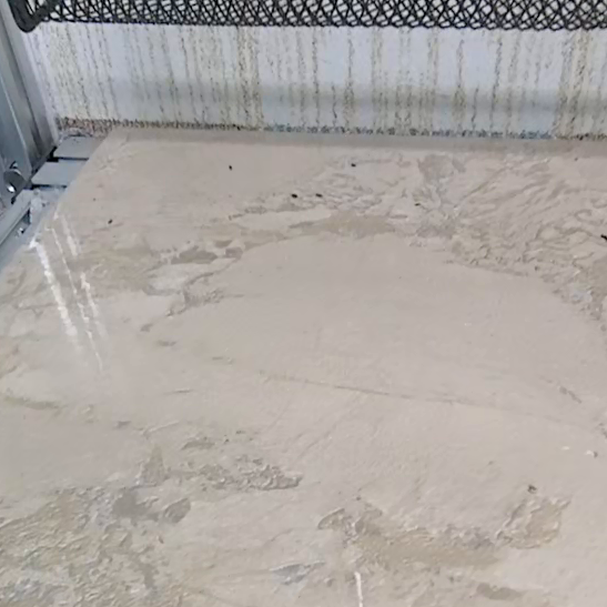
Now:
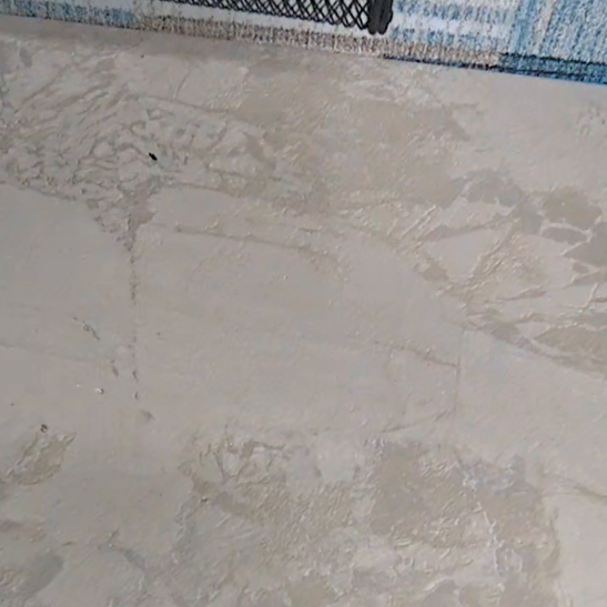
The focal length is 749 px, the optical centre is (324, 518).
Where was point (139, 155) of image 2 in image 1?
[590, 237]
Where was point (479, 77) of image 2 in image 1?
out of view
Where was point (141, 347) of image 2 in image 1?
out of view
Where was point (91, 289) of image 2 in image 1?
[563, 354]
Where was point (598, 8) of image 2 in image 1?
out of view
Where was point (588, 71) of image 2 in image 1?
out of view
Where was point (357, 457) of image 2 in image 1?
out of view
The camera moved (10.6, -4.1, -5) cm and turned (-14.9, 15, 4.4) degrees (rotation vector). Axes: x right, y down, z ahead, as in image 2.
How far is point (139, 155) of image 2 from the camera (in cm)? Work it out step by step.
Same point in image 1: (590, 237)
Lens distortion: small, but non-square pixels can throw off triangulation
Depth by eye ≈ 34.4 cm
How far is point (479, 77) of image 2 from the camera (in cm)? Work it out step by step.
Same point in image 1: out of view, so can't triangulate
Depth by eye ≈ 39.4 cm
